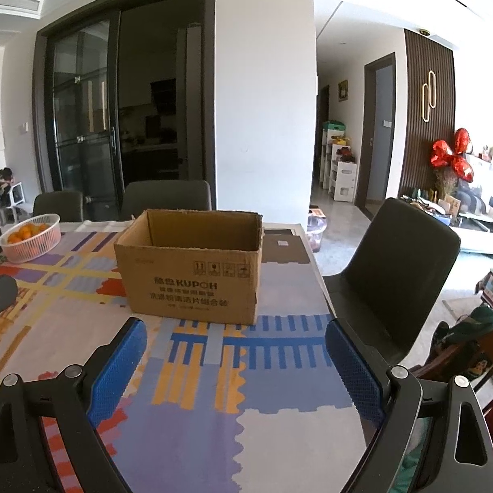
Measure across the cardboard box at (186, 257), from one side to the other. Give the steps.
Physical span: about 20.3 cm
Edge pixels: (183, 318), (190, 211)
Span in pixels = sqrt((190 - 183)^2 + (318 - 211)^2) = 107 px
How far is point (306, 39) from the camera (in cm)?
104.0
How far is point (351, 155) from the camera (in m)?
3.30
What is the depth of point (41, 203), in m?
0.91
